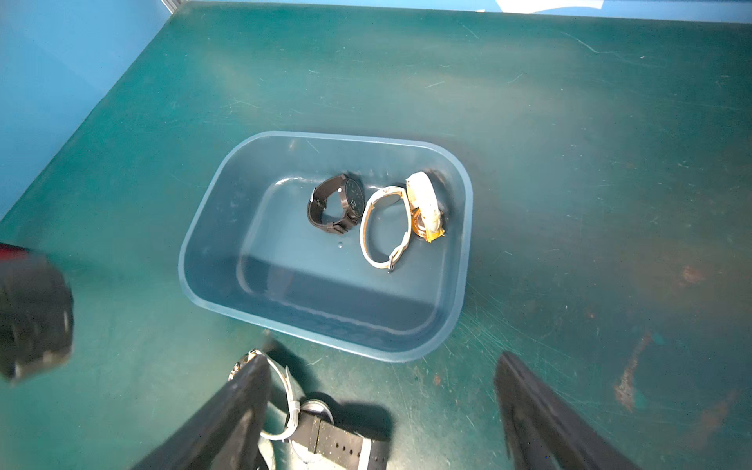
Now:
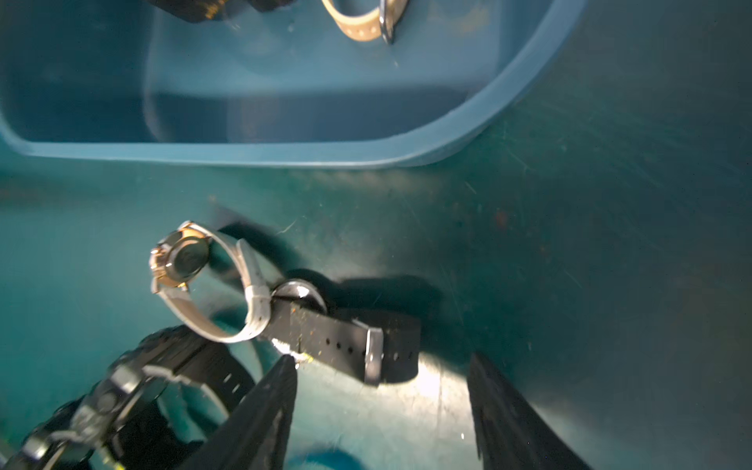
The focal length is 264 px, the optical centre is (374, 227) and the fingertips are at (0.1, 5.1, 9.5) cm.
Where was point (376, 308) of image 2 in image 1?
[365, 425]
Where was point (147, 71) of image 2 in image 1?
[245, 240]
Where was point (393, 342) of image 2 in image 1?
[375, 449]
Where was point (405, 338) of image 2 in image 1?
[382, 447]
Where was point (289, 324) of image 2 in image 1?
[310, 431]
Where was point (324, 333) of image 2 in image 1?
[335, 439]
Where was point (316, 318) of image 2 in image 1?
[332, 428]
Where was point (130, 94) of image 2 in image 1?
[234, 257]
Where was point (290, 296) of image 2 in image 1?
[311, 411]
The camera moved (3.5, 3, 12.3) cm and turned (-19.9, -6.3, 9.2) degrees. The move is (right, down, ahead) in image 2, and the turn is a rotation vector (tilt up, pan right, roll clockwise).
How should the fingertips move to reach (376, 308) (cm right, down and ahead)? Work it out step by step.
Same point in image 1: (365, 425)
Lens distortion: small, but non-square pixels can throw off triangulation
Depth by eye ≈ 13.2 cm
Right of the camera ≈ 0.1 cm
Down from the camera ≈ 3.8 cm
From the fingertips = (right, down, depth) - fingertips = (0.1, 3.8, 13.2) - (0.1, 5.1, 9.5) = (0.0, -1.3, 3.7) cm
Between the fingers? no
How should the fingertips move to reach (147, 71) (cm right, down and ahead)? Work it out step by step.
Same point in image 1: (245, 240)
Lens distortion: small
Without the rotation = (245, 240) rotated by (19.9, 6.3, -9.2) degrees = (272, 166)
Parallax in x = 272 - 147 = 125 px
Pixels from centre = 272 - 374 = -102 px
Depth = (focal length × move right - pixels from centre × move ahead) / parallax = (264 × 3.5 - (-102) × 12.3) / 125 = (924 - (-1254.6)) / 125 = 2178.6 / 125 = 17.4 cm
Right of the camera ≈ -15.1 cm
Down from the camera ≈ -9.6 cm
From the fingertips = (right, down, depth) - fingertips = (-15.1, -9.6, 17.4) - (0.1, 5.1, 9.5) = (-15.2, -14.7, 7.9) cm
Between the fingers? no
